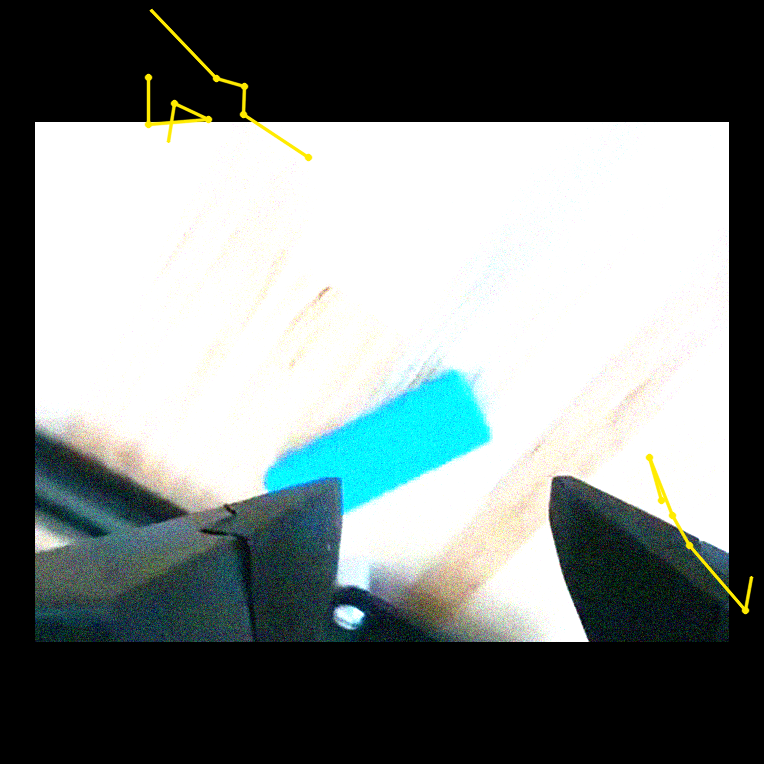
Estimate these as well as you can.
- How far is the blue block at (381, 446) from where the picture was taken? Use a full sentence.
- Looking through the camera, the blue block at (381, 446) is about 0.175 m away.
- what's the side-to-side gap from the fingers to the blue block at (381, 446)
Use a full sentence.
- Compared with the fingertips, the blue block at (381, 446) sits off to the side by 0.017 m left.
